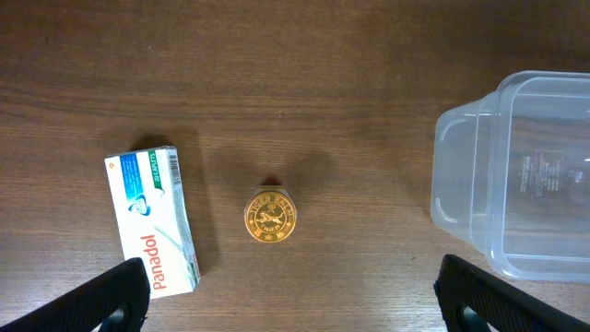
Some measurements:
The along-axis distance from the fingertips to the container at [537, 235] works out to 6.5 in.
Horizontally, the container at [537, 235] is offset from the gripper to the right.
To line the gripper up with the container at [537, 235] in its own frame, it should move 9.5 in right and 4.7 in down.
